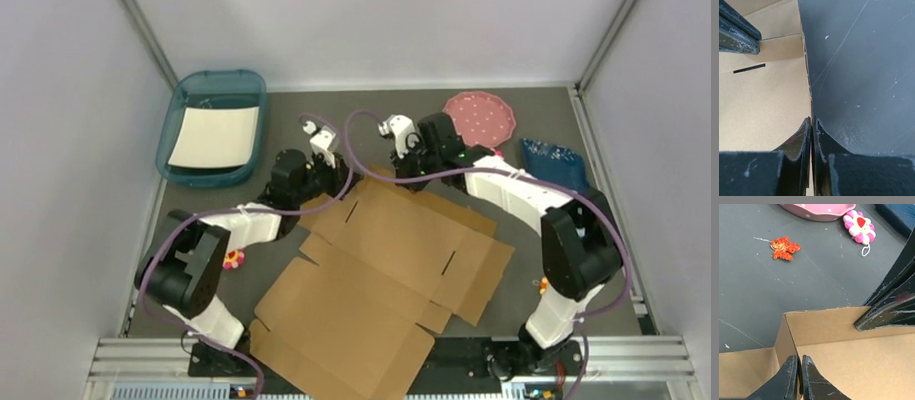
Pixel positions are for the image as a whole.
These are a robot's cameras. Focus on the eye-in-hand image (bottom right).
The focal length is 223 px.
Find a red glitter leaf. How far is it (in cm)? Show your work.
Pixel: (784, 247)
Edge pixels: (771, 248), (800, 248)
Apparent size = 800 − 771 = 29 px
Real size ≈ 4.3 cm
Distance = focal length × real size ÷ apparent size = 223 × 4.3 ÷ 29 = 33.1 cm
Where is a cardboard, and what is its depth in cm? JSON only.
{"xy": [881, 361], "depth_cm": 23.1}
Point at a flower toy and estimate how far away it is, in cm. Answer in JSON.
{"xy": [859, 226], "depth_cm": 39.9}
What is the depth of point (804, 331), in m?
0.191
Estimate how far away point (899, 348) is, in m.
0.239
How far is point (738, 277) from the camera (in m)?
0.296
